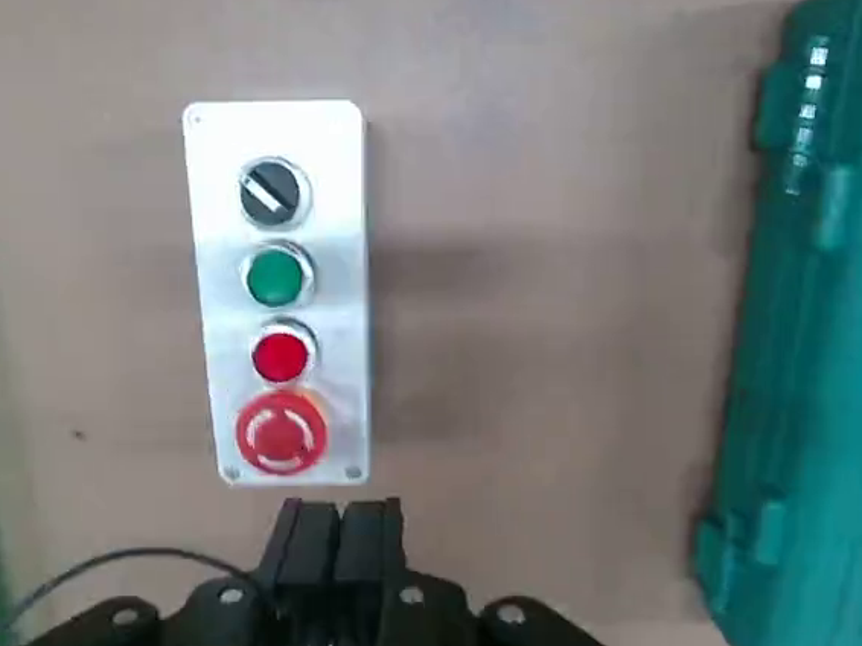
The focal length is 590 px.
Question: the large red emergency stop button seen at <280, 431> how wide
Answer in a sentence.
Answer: Side to side, the width of the large red emergency stop button seen at <280, 431> is about 3.8 centimeters.

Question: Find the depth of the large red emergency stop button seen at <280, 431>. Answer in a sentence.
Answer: Measured from the camera, the large red emergency stop button seen at <280, 431> is 24.8 centimeters away.

